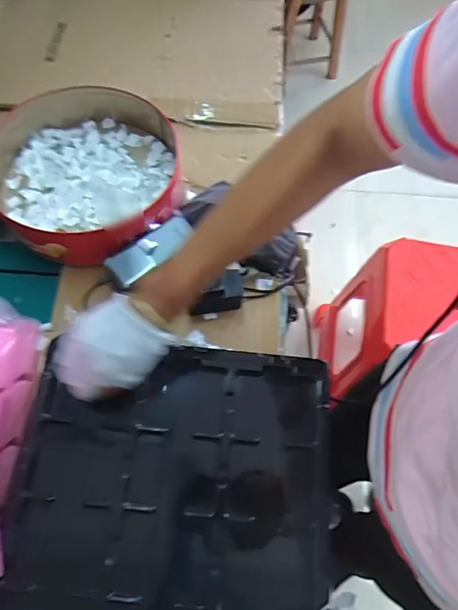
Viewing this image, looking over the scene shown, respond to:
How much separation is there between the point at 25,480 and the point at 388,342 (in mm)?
672

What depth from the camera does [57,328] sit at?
601 millimetres

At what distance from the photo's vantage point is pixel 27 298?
24.86 inches

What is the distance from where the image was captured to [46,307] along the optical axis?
0.634 metres

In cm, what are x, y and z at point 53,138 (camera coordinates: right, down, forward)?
(-28.5, -26.7, 71.8)

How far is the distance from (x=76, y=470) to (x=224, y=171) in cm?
49.8

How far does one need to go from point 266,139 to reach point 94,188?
0.297 metres

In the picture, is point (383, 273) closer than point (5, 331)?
No

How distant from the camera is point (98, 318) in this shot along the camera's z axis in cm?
45.3

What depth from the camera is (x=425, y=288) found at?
0.894 m

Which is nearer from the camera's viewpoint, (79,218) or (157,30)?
(79,218)

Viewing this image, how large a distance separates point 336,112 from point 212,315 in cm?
33.4

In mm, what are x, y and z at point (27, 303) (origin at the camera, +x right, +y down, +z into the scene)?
(-292, 0, 629)

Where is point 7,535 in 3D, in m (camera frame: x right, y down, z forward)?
(-0.222, 0.232, 0.424)

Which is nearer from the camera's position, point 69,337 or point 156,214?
point 69,337

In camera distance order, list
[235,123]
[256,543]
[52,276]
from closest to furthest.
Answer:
1. [256,543]
2. [52,276]
3. [235,123]

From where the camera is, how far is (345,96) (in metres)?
0.350

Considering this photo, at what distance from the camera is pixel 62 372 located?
1.509 feet

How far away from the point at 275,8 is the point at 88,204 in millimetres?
585

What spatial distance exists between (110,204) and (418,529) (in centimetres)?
55.7

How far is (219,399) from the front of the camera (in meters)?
0.661

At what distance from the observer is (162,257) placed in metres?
0.601

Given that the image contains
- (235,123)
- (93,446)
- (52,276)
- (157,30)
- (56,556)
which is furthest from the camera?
(157,30)
